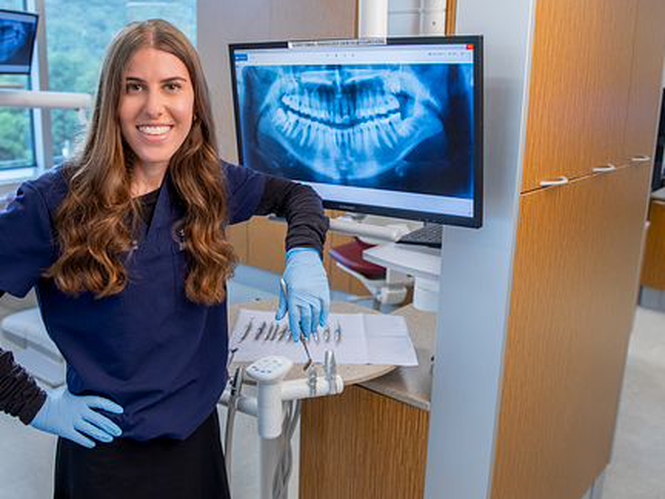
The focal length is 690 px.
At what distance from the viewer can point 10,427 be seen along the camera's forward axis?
112 inches

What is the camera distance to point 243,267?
4919mm

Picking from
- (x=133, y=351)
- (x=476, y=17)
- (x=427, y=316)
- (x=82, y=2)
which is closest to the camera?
(x=133, y=351)

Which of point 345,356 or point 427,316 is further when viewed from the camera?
point 427,316

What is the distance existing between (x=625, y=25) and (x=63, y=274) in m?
1.59

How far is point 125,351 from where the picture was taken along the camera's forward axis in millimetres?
1167

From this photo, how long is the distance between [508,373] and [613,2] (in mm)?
981

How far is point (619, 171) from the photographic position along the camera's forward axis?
205cm

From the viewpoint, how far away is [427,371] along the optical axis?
1755mm

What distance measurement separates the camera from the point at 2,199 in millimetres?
3934

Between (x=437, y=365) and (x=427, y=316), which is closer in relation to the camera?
(x=437, y=365)

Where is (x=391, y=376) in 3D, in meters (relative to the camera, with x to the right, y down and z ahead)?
(0.15, 0.32, 1.74)

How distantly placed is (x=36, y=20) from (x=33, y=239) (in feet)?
9.55

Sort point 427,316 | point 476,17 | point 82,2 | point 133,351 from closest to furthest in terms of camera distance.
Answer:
point 133,351, point 476,17, point 427,316, point 82,2

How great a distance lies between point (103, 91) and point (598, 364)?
1.69 metres

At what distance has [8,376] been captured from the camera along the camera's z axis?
3.86ft

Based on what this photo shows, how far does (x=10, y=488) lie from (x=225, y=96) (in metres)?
2.84

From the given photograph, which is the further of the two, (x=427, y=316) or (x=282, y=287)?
(x=427, y=316)

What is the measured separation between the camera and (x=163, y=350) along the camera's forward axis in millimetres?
1201

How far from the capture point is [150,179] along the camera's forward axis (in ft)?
4.04

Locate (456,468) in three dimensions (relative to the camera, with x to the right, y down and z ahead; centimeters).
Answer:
(29, 51, 160)

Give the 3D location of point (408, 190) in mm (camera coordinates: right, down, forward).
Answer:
(159, -124, 1440)

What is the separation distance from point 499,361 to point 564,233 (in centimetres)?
41
